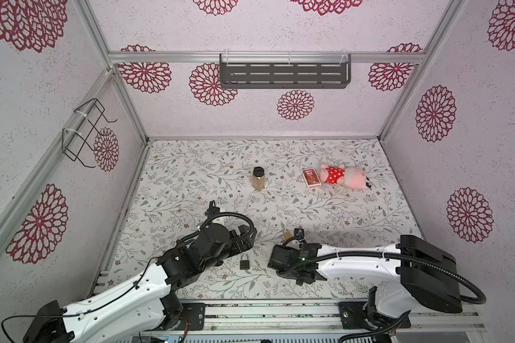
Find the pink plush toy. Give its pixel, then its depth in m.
(355, 178), 1.008 m
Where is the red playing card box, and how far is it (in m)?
(310, 175), 1.071 m
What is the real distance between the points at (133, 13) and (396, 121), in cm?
115.9
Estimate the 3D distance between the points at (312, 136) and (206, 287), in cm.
83.9
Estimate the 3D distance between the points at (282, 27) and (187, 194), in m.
0.72
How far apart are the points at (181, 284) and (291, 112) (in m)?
0.88
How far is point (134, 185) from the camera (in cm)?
108.7
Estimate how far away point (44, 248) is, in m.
0.68
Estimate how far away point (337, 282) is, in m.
0.82
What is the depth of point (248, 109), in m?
1.16
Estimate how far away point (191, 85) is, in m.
1.06
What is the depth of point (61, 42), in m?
0.73
